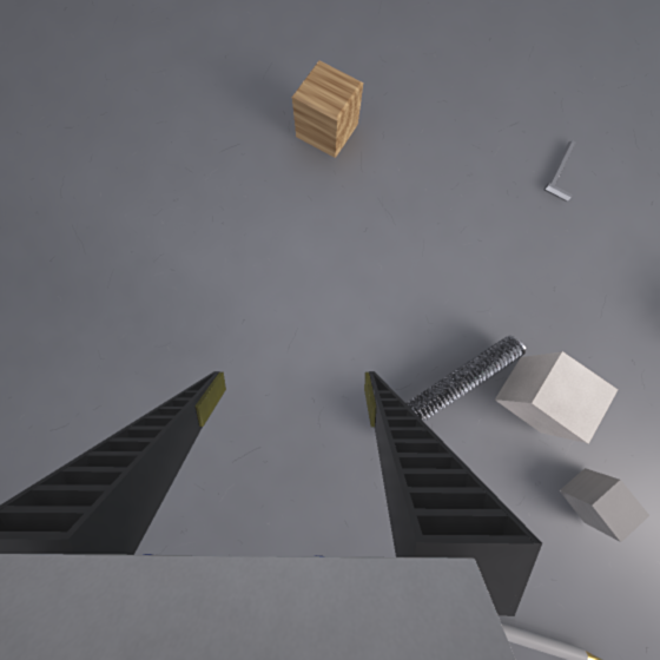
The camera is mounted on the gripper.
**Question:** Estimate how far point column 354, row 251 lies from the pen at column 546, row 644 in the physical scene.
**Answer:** 267 mm

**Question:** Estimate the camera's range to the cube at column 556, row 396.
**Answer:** 167 mm

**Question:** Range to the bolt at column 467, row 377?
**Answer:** 185 mm

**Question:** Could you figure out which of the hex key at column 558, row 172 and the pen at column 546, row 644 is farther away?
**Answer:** the hex key

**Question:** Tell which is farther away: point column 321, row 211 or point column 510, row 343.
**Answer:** point column 321, row 211

